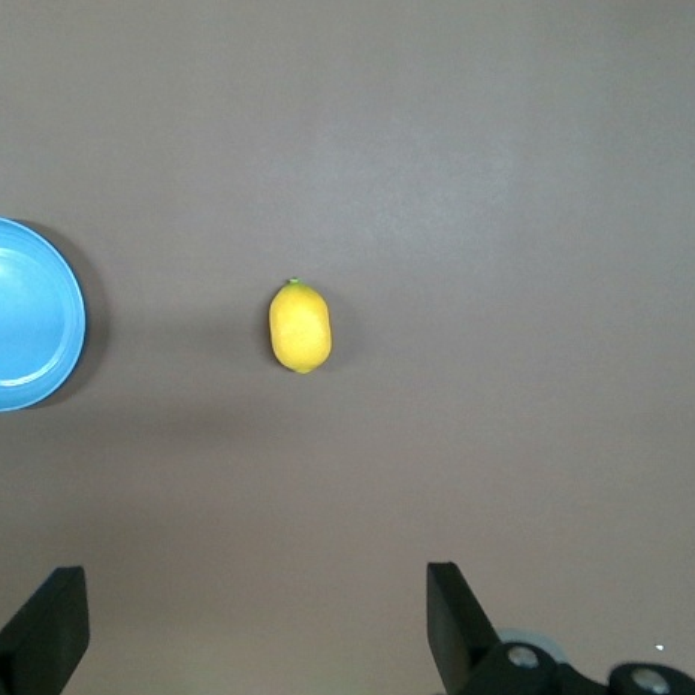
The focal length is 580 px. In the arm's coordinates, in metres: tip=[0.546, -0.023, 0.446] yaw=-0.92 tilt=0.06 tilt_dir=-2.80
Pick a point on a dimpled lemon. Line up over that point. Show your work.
Dimpled lemon: at (301, 335)
Going straight down, the gripper lands at: (288, 353)
Error right in the image ≈ 0.013 m
Error up in the image ≈ 0.018 m
Image right, in the arm's axes = (cos(yaw), sin(yaw)) = (cos(-0.92), sin(-0.92)) = (0.606, -0.796)
Image up, in the arm's axes = (-sin(yaw), cos(yaw)) = (0.796, 0.606)
Move = error right × image right + error up × image up = 0.013 × (0.606, -0.796) + 0.018 × (0.796, 0.606) = (0.022, 0.001) m
Goal = tip + move = (0.546, -0.023) + (0.022, 0.001) = (0.568, -0.022) m
Distance to move = √(0.022² + 0.001²) = 0.022 m
Lined up before the move (within 0.02 m)? 0.022 ≥ 0.02, so no
